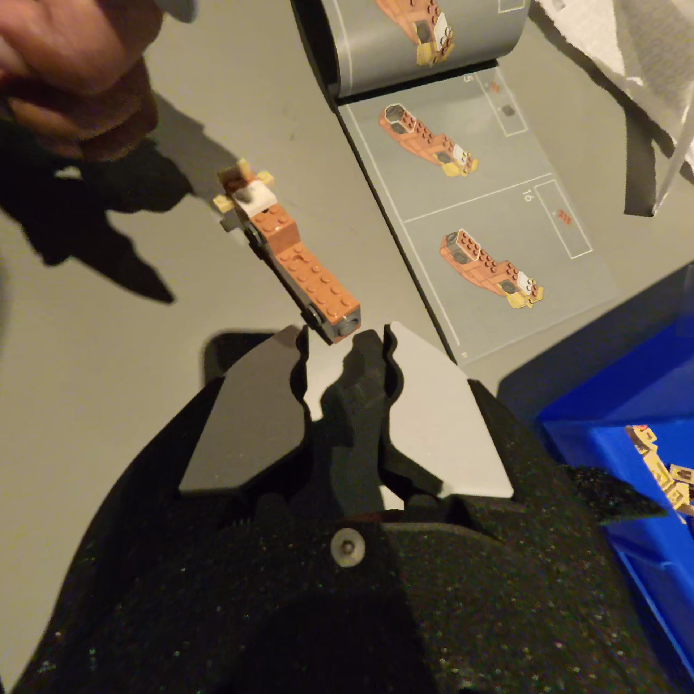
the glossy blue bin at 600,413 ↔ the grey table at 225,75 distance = 28.1 centimetres
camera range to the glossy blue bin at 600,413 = 12.7 centimetres
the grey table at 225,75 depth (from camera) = 18.5 centimetres
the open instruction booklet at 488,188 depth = 19.1 centimetres
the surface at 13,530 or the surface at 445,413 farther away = the surface at 13,530
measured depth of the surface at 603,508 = 9.2 centimetres
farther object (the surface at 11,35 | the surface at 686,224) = the surface at 686,224
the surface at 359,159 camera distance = 18.4 centimetres
